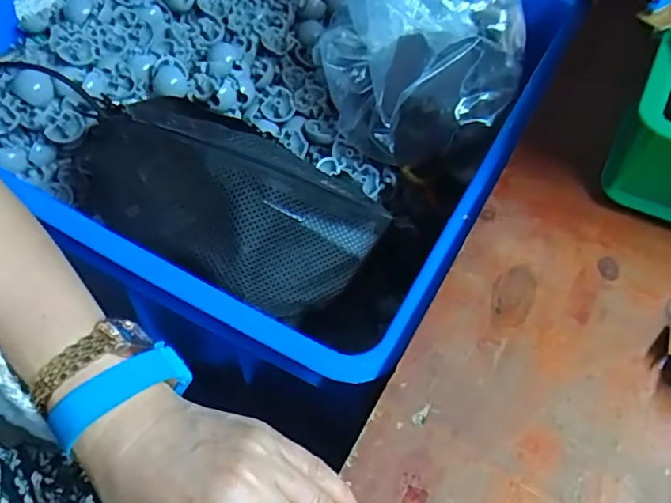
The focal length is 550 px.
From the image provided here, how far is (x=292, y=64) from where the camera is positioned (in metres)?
0.665

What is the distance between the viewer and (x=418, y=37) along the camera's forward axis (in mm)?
547

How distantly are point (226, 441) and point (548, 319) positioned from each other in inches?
9.06

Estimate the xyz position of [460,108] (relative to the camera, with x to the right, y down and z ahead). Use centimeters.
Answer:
(11.6, -13.3, 51.7)

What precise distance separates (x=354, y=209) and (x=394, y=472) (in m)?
0.230

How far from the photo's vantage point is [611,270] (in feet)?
1.321

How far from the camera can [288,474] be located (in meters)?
0.263

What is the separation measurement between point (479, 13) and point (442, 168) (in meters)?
0.168

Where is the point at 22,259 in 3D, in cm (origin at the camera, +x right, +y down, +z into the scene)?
(-17.6, 0.4, 31.1)

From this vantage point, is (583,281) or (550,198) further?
(550,198)

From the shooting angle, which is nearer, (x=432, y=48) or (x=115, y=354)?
(x=115, y=354)

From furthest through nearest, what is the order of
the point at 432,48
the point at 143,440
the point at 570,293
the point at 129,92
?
the point at 129,92 → the point at 432,48 → the point at 570,293 → the point at 143,440

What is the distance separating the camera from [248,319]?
37.9cm

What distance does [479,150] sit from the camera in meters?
0.536

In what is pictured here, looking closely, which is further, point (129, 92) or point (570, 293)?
point (129, 92)

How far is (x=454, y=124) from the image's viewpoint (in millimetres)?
519

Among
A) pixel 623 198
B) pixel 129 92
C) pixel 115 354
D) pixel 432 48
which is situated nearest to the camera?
pixel 115 354

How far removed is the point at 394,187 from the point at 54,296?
0.376 m

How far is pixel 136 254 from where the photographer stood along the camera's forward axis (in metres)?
0.404

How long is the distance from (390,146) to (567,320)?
0.253 meters

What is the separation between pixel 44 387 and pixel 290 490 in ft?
0.439

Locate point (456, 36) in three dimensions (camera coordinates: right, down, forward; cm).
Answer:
(11.8, -20.9, 54.0)

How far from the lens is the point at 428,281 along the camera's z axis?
40.0cm
